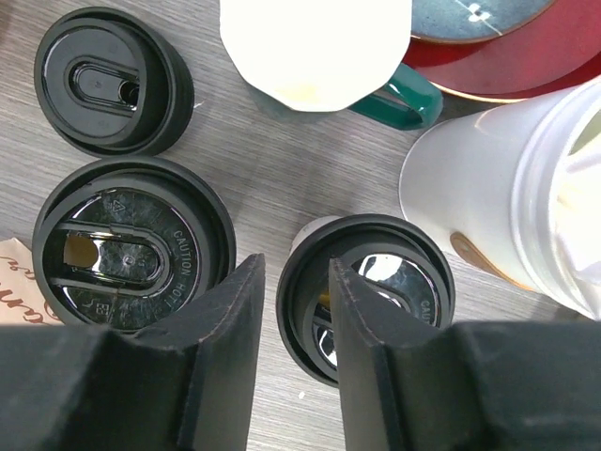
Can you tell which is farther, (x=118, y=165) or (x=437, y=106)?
(x=437, y=106)

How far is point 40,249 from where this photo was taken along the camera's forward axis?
5.63 inches

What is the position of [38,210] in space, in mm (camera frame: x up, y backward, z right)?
(10, -261, -188)

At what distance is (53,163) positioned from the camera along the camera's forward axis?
257mm

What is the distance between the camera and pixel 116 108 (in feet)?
0.71

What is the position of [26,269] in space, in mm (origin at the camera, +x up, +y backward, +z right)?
(-31, -256, -194)

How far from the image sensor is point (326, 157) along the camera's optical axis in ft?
0.91

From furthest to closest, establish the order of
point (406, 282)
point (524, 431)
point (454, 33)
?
point (454, 33) > point (406, 282) > point (524, 431)

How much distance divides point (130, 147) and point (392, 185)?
0.610 ft

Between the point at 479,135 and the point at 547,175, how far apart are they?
0.07 meters

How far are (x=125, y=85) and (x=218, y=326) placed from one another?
192 mm

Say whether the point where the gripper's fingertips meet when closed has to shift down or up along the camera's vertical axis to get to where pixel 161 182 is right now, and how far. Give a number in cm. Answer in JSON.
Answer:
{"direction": "up", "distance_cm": 3.5}

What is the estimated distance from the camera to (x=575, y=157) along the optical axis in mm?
135

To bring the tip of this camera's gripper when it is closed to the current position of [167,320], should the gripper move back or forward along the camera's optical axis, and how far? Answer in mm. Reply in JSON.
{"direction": "back", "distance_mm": 65}

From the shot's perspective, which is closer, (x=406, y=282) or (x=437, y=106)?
(x=406, y=282)

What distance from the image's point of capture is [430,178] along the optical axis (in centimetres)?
23.5

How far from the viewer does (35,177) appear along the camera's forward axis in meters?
0.26

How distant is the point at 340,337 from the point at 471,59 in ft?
0.84

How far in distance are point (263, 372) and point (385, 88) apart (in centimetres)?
23.0

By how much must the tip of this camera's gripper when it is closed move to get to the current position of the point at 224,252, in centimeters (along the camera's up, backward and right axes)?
(0.6, -1.6, -3.2)

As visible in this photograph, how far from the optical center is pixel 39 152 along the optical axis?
0.26 m

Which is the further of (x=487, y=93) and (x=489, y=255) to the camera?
(x=487, y=93)

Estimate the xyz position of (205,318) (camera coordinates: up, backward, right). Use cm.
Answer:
(-2.2, -8.5, -2.2)

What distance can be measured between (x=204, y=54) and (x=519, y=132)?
0.21 meters

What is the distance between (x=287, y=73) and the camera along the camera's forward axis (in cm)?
15.7

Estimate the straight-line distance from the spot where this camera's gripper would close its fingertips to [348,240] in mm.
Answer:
25

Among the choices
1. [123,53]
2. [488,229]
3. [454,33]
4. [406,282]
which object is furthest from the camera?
[454,33]
